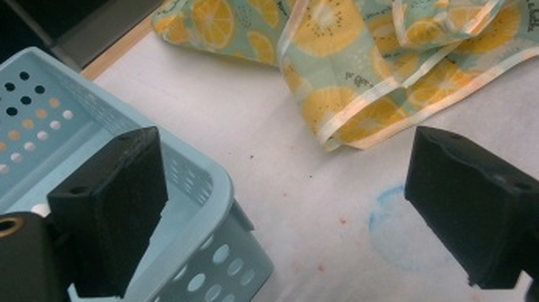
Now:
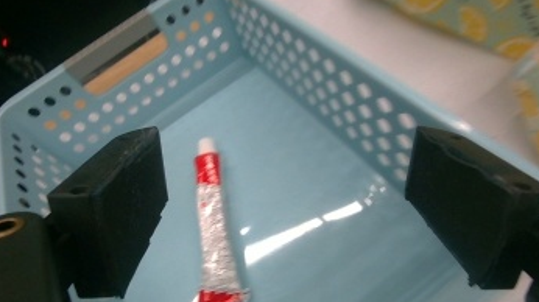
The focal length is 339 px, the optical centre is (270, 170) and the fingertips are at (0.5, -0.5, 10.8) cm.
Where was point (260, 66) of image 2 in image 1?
[103, 125]
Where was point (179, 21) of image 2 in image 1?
[6, 97]
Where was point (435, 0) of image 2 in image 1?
[227, 33]
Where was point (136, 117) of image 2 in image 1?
out of view
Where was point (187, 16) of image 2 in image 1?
[14, 91]
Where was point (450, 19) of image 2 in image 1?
[244, 46]
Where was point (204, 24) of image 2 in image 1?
[37, 96]
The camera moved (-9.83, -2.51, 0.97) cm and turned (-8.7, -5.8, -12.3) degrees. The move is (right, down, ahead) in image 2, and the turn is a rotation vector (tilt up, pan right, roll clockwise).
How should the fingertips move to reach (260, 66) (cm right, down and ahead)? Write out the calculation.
Match in image 1: (103, 125)
Lens distortion: small
Without the rotation = (103, 125) rotated by (8.7, 5.8, 12.3) degrees = (157, 43)
Parallax in x = 157 - 260 = -103 px
Pixels from centre = 157 - 270 = -113 px
Depth = (focal length * move right - pixels from centre * move ahead) / parallax = (339 * (-9.83) - (-113) * 0.97) / (-103) = (-3332.37 - (-109.61)) / (-103) = -3222.76 / (-103) = 31.3 cm
Right of the camera = (x - centre x) * depth / focal length = (260 - 270) * 31.3 / 339 = -0.9 cm
Down from the camera = (y - centre y) * depth / focal length = (66 - 170) * 31.3 / 339 = -9.6 cm
From the fingertips = (right, down, depth) - fingertips = (-0.9, -9.6, 31.3) - (0.5, -0.5, 10.8) = (-1.4, -9.1, 20.5) cm
Between the fingers? no
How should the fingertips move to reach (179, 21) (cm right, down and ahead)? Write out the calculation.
Match in image 1: (6, 97)
Lens distortion: small
Without the rotation = (6, 97) rotated by (8.7, 5.8, 12.3) degrees = (70, -3)
Parallax in x = 70 - 179 = -109 px
Pixels from centre = 70 - 270 = -200 px
Depth = (focal length * move right - pixels from centre * move ahead) / parallax = (339 * (-9.83) - (-200) * 0.97) / (-109) = (-3332.37 - (-194)) / (-109) = -3138.37 / (-109) = 28.8 cm
Right of the camera = (x - centre x) * depth / focal length = (179 - 270) * 28.8 / 339 = -7.7 cm
Down from the camera = (y - centre y) * depth / focal length = (21 - 170) * 28.8 / 339 = -12.7 cm
From the fingertips = (right, down, depth) - fingertips = (-7.7, -12.7, 28.8) - (0.5, -0.5, 10.8) = (-8.2, -12.2, 18.0) cm
Between the fingers? no
